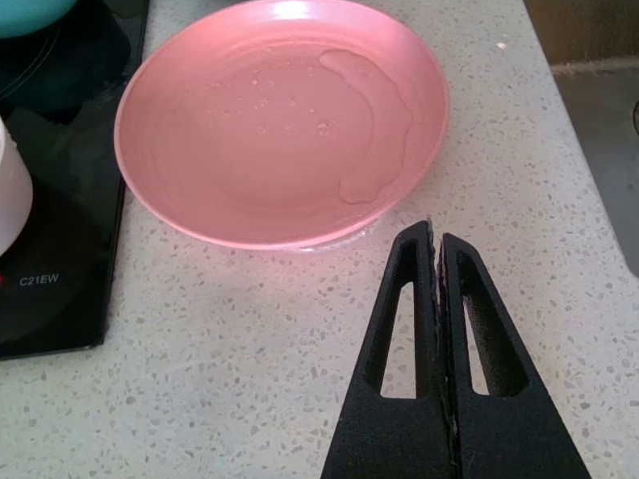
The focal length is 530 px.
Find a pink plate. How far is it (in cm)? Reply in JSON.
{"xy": [283, 114], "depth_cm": 35.0}
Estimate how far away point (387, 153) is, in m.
0.328
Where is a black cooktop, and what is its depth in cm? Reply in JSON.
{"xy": [25, 310], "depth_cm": 29.8}
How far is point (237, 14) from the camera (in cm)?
35.8
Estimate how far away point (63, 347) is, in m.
0.285
